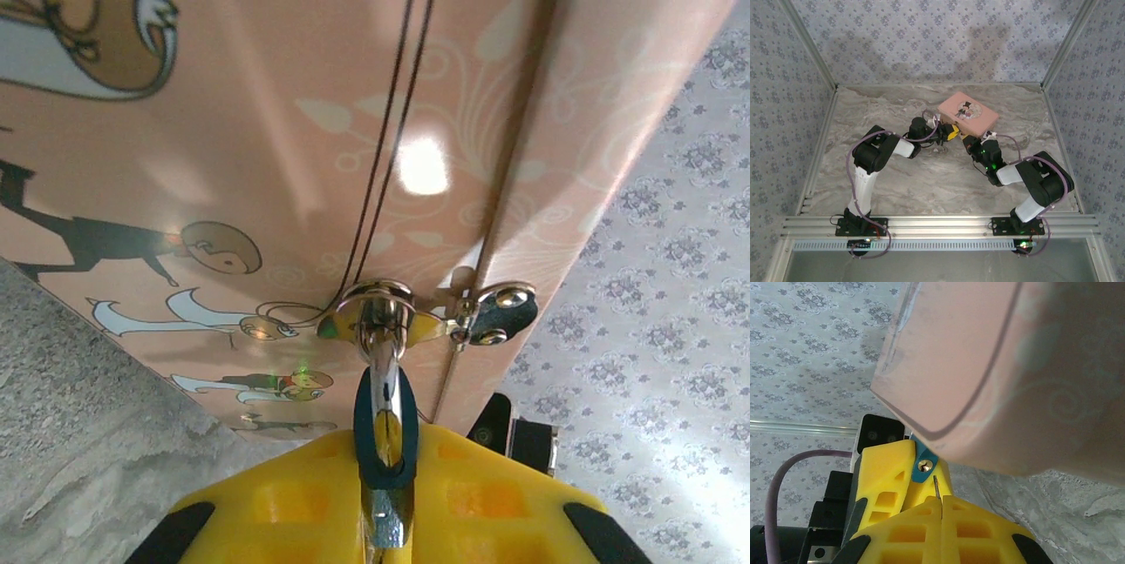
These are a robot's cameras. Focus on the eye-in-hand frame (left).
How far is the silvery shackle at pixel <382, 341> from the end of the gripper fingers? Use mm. ~29mm.
